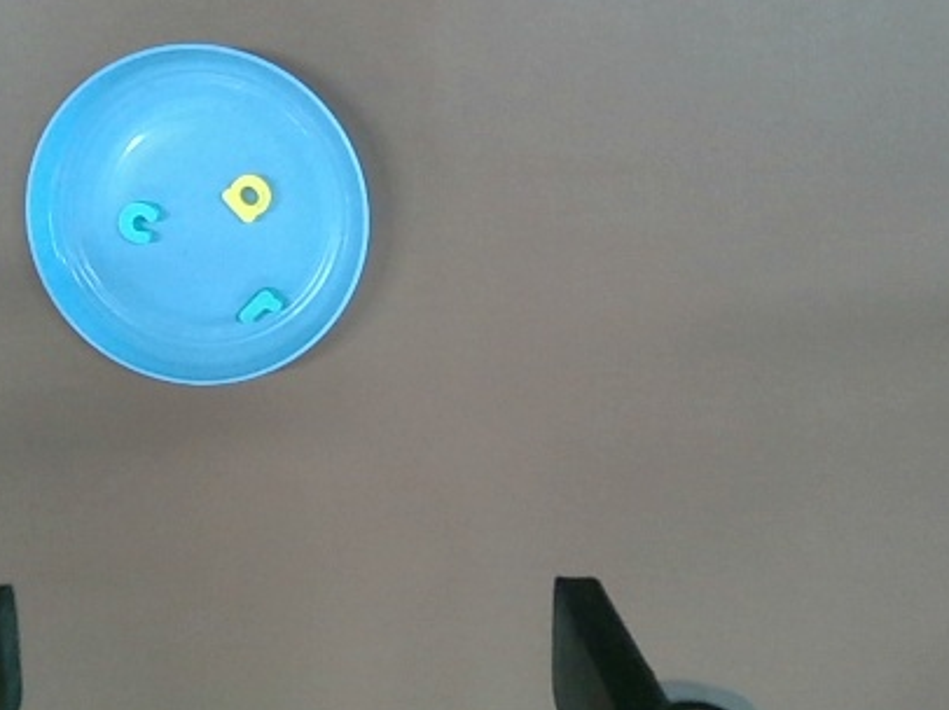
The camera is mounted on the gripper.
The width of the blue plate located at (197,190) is 19.6 cm.
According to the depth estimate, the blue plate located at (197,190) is 53.4 cm from the camera.
